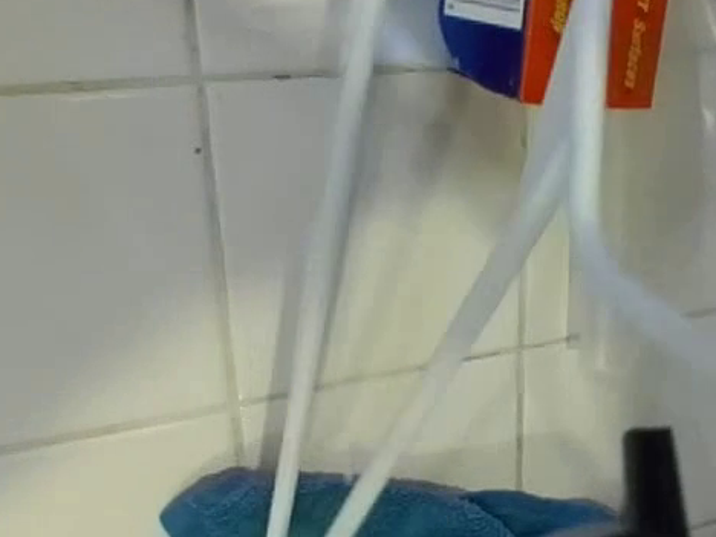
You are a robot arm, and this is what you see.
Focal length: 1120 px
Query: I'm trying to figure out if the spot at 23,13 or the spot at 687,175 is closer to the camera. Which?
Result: The spot at 23,13
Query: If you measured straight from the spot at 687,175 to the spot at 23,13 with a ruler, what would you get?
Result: 24.1 cm
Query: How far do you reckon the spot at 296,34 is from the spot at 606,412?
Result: 20.5 cm
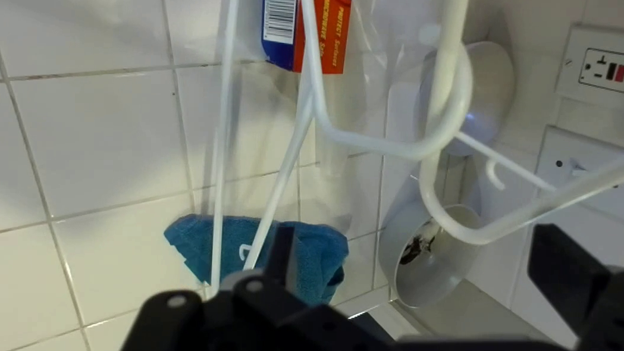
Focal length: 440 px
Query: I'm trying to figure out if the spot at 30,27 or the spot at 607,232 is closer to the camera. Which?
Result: The spot at 30,27
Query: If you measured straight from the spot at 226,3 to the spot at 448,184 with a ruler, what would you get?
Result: 37.4 cm
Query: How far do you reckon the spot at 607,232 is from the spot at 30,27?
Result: 53.7 cm
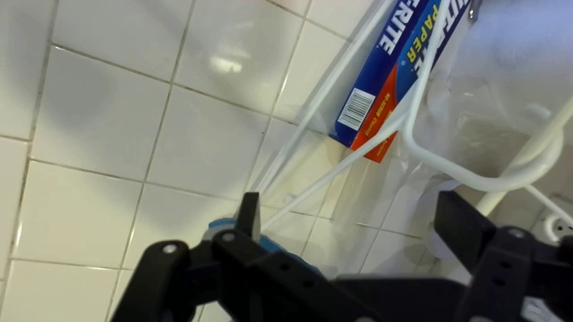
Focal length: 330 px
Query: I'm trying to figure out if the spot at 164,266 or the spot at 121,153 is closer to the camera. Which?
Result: The spot at 164,266
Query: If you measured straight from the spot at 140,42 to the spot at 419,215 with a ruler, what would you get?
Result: 44.2 cm
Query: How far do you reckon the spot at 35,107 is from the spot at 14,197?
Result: 9.5 cm
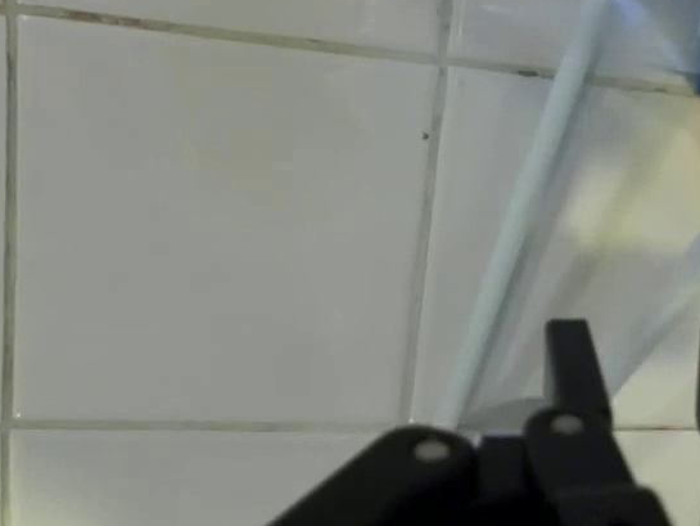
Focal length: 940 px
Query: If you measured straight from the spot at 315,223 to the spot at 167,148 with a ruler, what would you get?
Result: 4.4 cm
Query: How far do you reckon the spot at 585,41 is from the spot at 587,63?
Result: 0.6 cm
